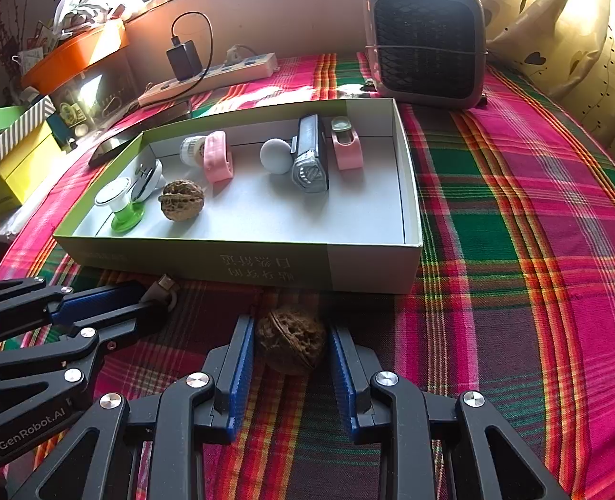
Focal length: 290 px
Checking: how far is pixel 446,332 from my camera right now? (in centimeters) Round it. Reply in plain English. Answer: Pixel 446,332 lies at roughly 12 centimetres from the camera.
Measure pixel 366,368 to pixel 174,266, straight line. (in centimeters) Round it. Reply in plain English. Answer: Measured in 3D, the distance from pixel 366,368 to pixel 174,266 is 11 centimetres.
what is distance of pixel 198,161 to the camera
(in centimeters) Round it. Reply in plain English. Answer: The distance from the camera to pixel 198,161 is 22 centimetres.
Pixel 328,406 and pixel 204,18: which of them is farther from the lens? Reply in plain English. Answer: Between pixel 328,406 and pixel 204,18, the object deeper in the scene is pixel 204,18.
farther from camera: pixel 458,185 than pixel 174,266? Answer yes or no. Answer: Yes.
